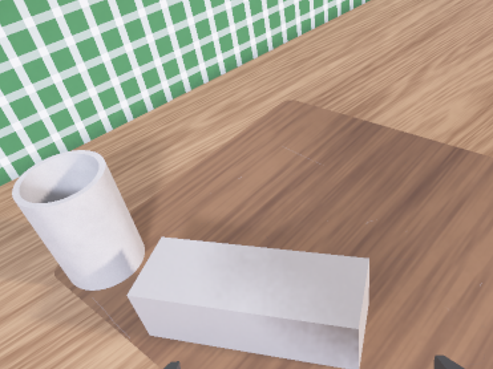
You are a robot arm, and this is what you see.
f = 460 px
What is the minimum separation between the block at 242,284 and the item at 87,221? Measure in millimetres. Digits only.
33
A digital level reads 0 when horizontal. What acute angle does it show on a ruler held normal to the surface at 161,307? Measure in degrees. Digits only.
1
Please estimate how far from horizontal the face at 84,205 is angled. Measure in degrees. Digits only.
90
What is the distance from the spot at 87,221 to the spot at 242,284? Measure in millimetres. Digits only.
104
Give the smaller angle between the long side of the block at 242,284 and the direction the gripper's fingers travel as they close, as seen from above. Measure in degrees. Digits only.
16
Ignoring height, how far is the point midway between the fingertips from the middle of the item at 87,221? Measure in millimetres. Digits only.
215
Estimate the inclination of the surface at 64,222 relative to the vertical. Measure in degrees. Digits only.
0
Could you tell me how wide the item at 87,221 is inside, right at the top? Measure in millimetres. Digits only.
48
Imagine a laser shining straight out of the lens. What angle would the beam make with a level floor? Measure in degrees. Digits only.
38
